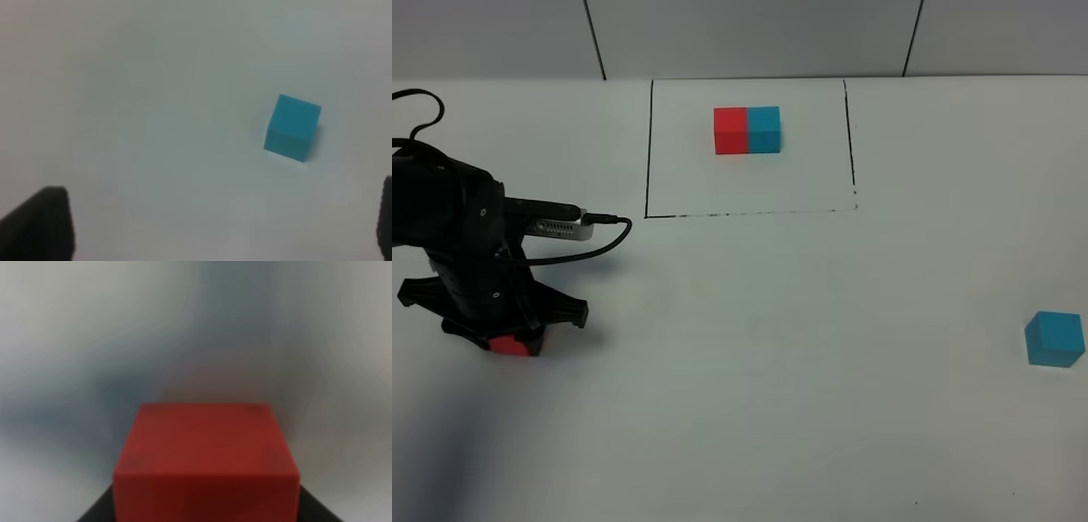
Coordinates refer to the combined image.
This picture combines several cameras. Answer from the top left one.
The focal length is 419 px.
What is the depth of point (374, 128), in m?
0.451
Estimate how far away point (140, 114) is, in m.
0.460
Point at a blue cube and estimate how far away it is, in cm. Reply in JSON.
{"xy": [292, 125], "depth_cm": 39.9}
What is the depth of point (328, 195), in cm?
40.0
